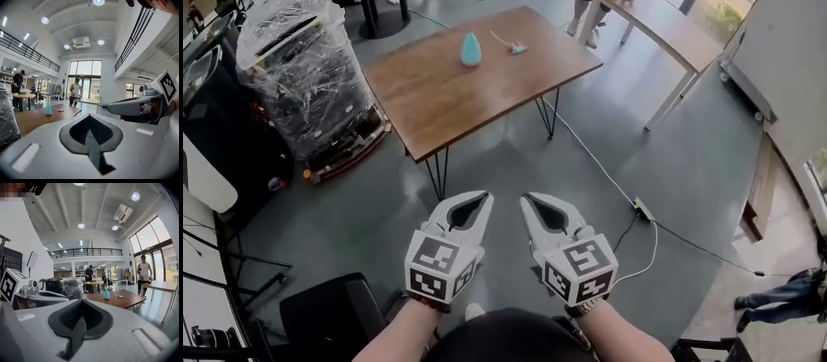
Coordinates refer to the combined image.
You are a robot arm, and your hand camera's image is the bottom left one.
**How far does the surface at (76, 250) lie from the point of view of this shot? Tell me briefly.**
Around 14.9ft.

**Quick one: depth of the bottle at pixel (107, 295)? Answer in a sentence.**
I'd estimate 2.4ft.

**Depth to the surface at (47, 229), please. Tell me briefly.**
11.1ft, roughly.

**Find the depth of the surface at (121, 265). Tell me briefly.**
Somewhere near 17.6ft.

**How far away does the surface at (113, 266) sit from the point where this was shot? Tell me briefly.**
Somewhere near 22.3ft.

